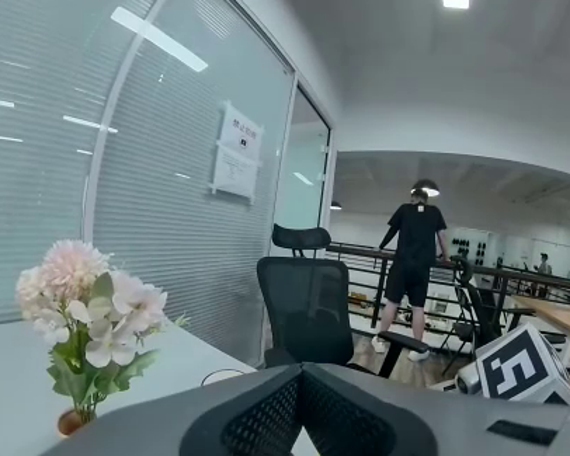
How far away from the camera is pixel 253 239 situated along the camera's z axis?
4.614ft

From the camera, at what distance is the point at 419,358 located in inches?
65.44

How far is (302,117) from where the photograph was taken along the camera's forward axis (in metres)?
1.89

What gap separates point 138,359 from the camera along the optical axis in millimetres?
158

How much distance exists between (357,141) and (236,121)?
175.6 cm

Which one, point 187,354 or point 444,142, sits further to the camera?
point 444,142

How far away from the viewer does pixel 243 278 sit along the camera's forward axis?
1.34m

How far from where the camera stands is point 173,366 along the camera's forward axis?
1.316 ft

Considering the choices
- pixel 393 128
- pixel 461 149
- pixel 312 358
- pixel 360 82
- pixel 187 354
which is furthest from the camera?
pixel 360 82

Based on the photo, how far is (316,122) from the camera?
2.15 meters

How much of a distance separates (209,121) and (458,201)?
17.150 ft

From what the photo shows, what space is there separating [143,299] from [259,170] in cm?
129.3

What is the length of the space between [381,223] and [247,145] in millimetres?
3854

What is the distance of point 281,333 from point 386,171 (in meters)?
4.46

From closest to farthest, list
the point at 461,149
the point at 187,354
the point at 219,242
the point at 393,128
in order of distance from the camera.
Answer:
the point at 187,354 < the point at 219,242 < the point at 461,149 < the point at 393,128

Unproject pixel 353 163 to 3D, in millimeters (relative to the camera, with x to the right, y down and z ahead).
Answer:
(1514, -1495, 4615)

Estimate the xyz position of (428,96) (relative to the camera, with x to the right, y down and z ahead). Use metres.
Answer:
(1.635, -1.624, 2.011)

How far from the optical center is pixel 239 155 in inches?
47.54

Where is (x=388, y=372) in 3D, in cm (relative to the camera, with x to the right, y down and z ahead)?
(48.7, 68.6, 79.4)

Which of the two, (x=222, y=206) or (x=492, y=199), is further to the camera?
(x=492, y=199)

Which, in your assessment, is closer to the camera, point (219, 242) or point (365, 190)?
point (219, 242)

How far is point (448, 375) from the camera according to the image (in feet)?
4.41

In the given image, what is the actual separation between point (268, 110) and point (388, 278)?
185.5 centimetres
